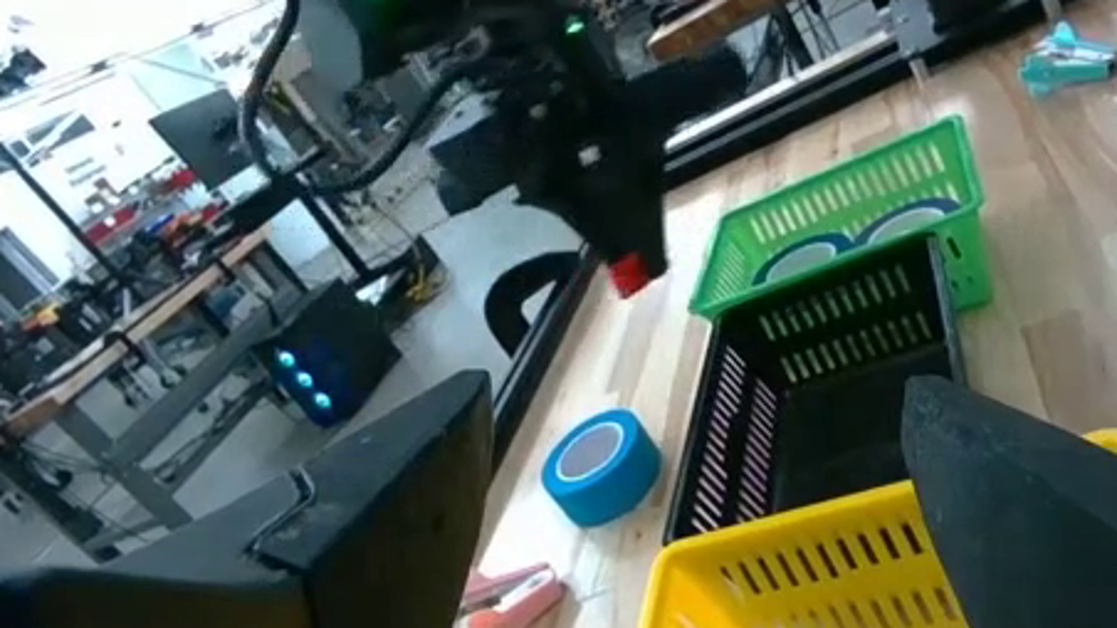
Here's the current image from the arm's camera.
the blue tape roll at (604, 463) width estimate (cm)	5.7
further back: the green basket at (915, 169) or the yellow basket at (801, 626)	green basket
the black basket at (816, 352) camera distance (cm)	39.9
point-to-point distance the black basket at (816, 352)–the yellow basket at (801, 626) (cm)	15.5
